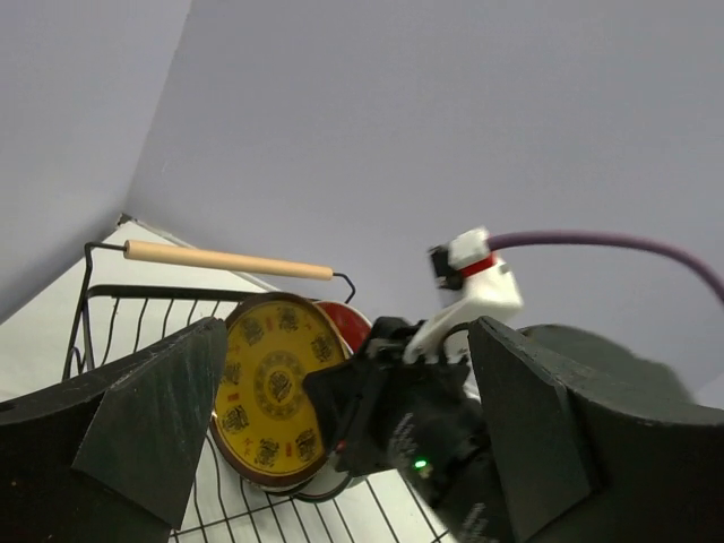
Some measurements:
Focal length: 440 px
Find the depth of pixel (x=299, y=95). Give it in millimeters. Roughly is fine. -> 665 millimetres.
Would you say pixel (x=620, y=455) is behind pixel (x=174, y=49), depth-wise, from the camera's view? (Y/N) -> N.
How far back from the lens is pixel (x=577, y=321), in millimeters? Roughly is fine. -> 858 millimetres.
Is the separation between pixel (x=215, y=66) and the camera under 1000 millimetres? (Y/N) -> Y.
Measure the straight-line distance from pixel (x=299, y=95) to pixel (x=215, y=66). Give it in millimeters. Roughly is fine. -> 128 millimetres.
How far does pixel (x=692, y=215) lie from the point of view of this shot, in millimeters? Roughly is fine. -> 735 millimetres.
